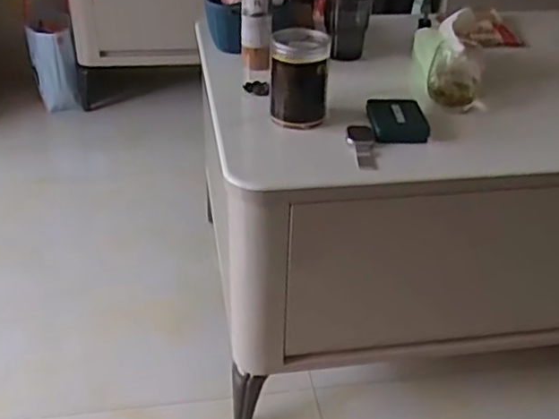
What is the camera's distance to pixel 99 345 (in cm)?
142.6

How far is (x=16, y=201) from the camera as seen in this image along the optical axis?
64.30 inches

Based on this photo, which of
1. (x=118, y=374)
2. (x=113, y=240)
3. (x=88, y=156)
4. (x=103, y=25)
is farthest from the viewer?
(x=88, y=156)

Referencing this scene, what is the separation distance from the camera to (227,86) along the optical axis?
119.1 cm

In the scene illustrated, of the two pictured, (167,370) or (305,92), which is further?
(167,370)

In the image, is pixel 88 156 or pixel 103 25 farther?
pixel 88 156

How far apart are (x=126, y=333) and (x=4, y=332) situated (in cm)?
26.0

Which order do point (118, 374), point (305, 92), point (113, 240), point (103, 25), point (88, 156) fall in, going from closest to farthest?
point (305, 92) → point (118, 374) → point (113, 240) → point (103, 25) → point (88, 156)

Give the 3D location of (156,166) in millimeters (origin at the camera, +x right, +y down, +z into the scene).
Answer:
(-431, -152, 2238)

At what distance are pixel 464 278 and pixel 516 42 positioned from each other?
486 mm

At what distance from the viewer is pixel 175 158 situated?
2.216m

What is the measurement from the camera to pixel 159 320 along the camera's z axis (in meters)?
1.498

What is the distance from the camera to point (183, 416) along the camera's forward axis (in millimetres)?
1077

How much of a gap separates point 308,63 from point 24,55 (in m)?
1.509

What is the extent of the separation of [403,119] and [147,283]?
878mm

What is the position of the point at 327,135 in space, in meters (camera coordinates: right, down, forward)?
(0.067, -0.103, 0.889)

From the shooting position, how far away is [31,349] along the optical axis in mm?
1367

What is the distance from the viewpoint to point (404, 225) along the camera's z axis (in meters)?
1.319

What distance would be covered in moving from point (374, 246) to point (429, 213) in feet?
0.464

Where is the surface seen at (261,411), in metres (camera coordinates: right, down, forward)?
(-0.032, 0.351, 1.101)

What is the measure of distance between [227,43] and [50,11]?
1.136 m

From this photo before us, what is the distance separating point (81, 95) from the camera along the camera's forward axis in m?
2.115

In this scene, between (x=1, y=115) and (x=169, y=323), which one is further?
(x=1, y=115)
